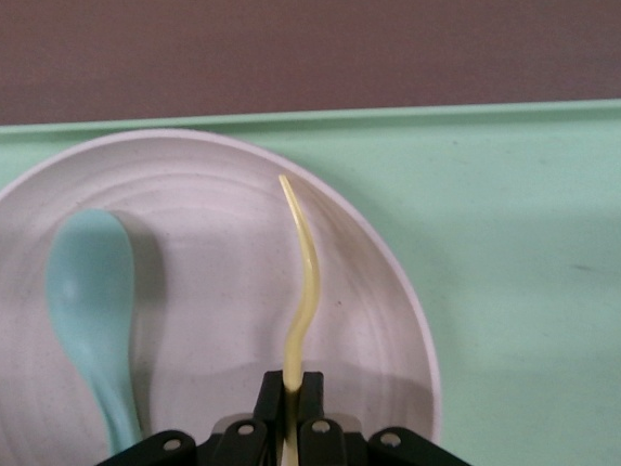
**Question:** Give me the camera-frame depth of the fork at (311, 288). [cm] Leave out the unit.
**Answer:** 16.4

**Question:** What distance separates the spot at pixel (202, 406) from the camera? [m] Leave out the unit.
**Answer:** 0.178

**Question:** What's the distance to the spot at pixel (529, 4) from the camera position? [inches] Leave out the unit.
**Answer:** 6.3

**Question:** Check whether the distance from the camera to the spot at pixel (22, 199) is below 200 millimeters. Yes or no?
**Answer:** yes

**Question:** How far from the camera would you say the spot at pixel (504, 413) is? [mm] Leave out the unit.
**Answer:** 166

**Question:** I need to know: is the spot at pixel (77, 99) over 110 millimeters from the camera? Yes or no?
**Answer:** yes

